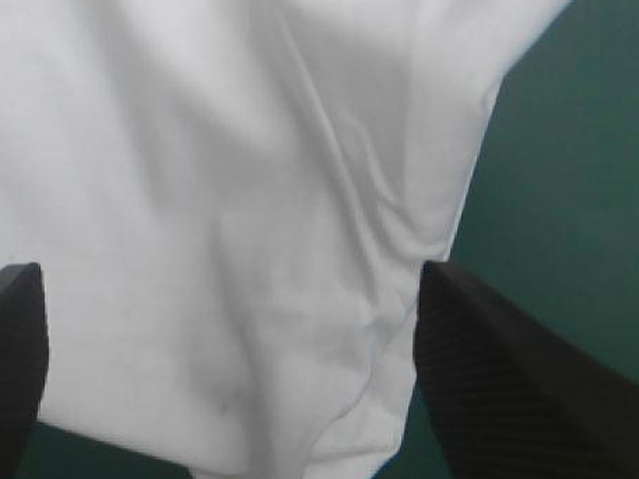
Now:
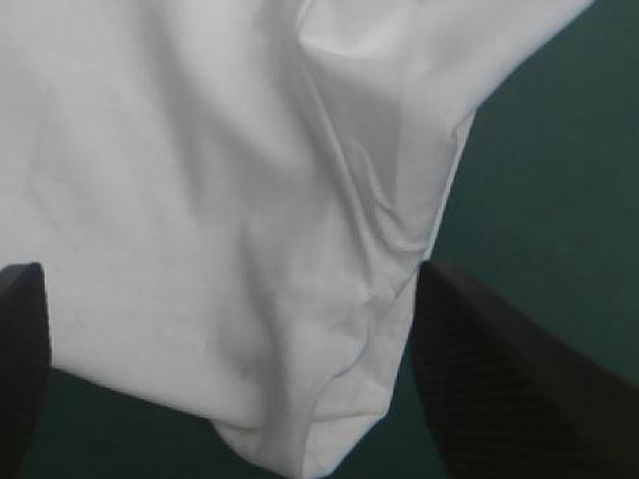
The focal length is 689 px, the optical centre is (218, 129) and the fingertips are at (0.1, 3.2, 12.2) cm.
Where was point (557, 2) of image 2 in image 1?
out of view
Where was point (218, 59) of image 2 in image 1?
[171, 8]
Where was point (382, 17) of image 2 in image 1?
out of view
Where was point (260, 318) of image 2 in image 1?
[239, 342]
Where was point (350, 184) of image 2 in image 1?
[343, 170]
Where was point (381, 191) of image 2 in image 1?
[383, 179]
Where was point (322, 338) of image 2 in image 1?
[315, 373]
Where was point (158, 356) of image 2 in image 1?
[118, 388]
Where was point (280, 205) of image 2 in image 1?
[257, 197]
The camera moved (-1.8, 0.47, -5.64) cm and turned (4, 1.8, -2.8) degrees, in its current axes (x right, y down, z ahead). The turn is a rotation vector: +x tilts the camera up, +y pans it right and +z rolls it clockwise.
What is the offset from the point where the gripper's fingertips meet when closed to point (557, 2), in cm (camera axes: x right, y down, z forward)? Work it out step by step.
In image 1: out of view, so can't triangulate
Depth by eye ≈ 21.7 cm
Right of the camera ≈ 10.5 cm
Down from the camera ≈ -4.0 cm
Offset = (right, down, depth) − fingertips = (10.5, -4.0, 21.7) − (0.1, 3.2, 12.2) = (10.4, -7.2, 9.5) cm
Is that point where the fingertips would close? no
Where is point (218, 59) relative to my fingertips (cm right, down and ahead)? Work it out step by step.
In image 1: (171, 8)
Lens distortion: small
Corrected for the turn = (171, 8) rotated by (-4, -1.8, 2.8) degrees = (155, 54)
Disparity in x = 155 − 218 = -63 px
Pixels from centre = 155 − 218 = -63 px
Depth = (focal length × move right − pixels from centre × move ahead) / disparity = (689 × (-1.8) − (-63) × (-5.64)) / (-63) = (-1240.2 − 355.32) / (-63) = -1595.52 / (-63) = 25.3 cm
Right of the camera = (x − centre x) × depth / focal length = (218 − 218) × 25.3 / 689 = 0.0 cm
Down from the camera = (y − centre y) × depth / focal length = (59 − 129) × 25.3 / 689 = -2.6 cm
Offset = (right, down, depth) − fingertips = (0.0, -2.6, 25.3) − (0.1, 3.2, 12.2) = (-0.1, -5.8, 13.1) cm
Is that point where the fingertips would close? no
